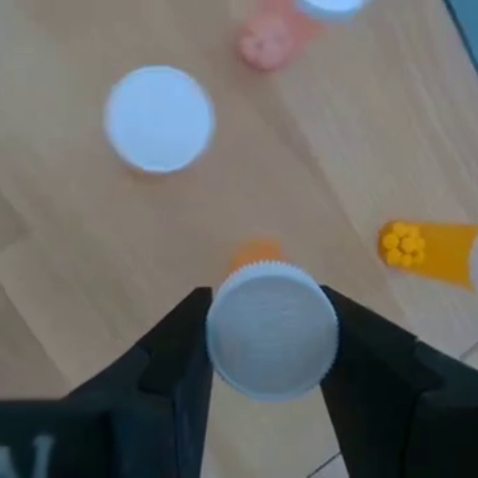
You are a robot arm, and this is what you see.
- If a horizontal line swept up the image from its bottom edge, which would it touch first, the pink bottle at x=287, y=31 or the orange bottle at x=272, y=329?
Options: the orange bottle | the pink bottle
- the orange bottle
- If the two were slid sideways, each keeping its distance from the camera, until they overlapped in the picture, which of the orange bottle at x=272, y=329 or the pink bottle at x=287, y=31 would be on top?
Options: the pink bottle | the orange bottle
- the orange bottle
